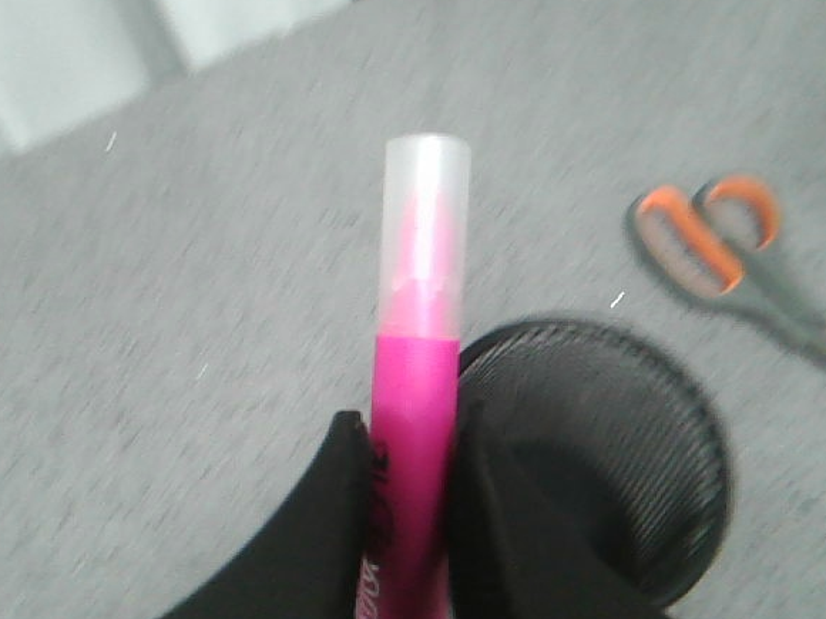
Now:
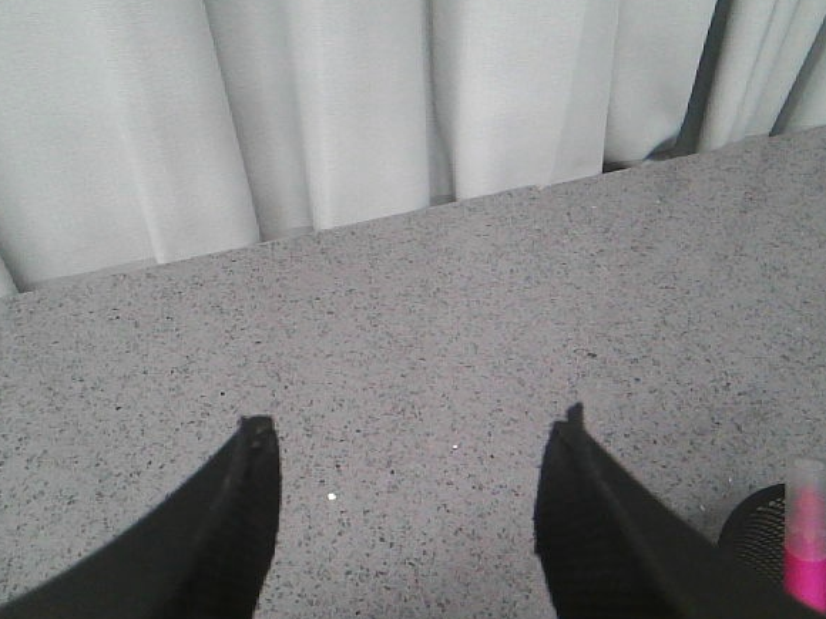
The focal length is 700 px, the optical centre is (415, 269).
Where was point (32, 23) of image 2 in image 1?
out of view
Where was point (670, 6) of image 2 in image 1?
out of view
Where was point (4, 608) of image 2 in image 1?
on the gripper
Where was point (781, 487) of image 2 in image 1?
[499, 331]
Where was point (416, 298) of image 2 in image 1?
[142, 209]
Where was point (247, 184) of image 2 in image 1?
out of view
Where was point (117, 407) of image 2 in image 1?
out of view
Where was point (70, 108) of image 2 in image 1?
out of view
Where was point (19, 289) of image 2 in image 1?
out of view
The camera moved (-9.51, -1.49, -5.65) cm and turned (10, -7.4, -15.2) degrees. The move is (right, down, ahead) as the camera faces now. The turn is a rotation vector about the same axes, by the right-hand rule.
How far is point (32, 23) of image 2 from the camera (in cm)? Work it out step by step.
In image 1: out of view, so can't triangulate
Depth ≈ 36.0 cm
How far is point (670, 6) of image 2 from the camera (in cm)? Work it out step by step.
In image 1: out of view, so can't triangulate
Depth ≈ 52.9 cm
